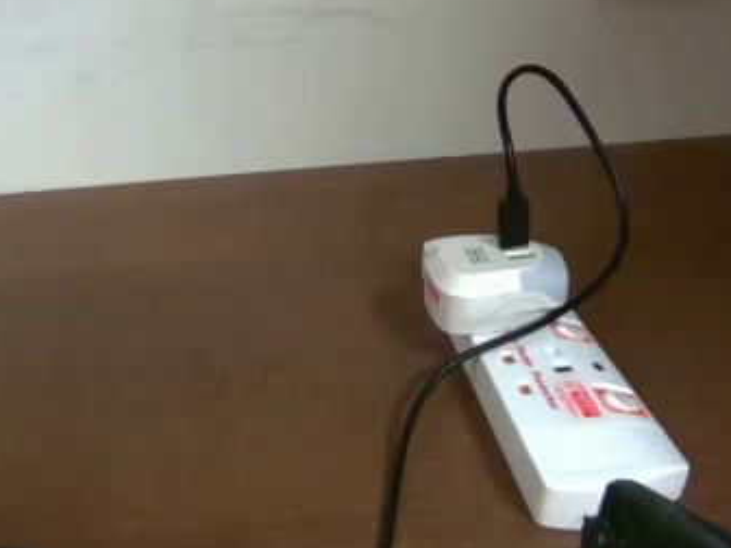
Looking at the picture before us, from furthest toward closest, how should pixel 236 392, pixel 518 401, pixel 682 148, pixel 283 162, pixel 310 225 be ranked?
pixel 682 148
pixel 283 162
pixel 310 225
pixel 236 392
pixel 518 401

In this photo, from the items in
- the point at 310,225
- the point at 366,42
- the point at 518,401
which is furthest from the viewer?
the point at 366,42

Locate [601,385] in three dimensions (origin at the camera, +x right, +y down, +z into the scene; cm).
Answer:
(10.7, 5.1, 34.5)

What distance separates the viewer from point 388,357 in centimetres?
40.0

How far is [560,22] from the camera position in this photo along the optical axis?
605 mm

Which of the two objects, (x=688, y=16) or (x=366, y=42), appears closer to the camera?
(x=366, y=42)

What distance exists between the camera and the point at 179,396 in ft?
1.203

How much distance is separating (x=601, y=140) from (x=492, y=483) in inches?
17.16

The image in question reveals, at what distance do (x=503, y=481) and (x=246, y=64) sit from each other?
0.389 metres

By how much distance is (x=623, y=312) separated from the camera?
0.444m

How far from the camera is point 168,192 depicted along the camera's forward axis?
582 millimetres

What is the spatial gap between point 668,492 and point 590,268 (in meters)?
0.203

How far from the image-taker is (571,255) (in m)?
0.499

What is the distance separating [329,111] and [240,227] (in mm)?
140

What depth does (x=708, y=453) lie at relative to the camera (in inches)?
13.62

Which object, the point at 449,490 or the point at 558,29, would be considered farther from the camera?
the point at 558,29

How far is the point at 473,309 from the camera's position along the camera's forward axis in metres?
0.367

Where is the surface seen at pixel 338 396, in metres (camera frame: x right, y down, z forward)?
(-0.015, 0.064, 0.371)

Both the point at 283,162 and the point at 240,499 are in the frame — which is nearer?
the point at 240,499

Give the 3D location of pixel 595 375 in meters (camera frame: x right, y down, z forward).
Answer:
(0.106, 0.047, 0.351)

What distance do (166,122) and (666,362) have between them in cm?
40.8

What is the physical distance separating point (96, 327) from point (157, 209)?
16.4 centimetres

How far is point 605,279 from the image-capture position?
1.514 feet
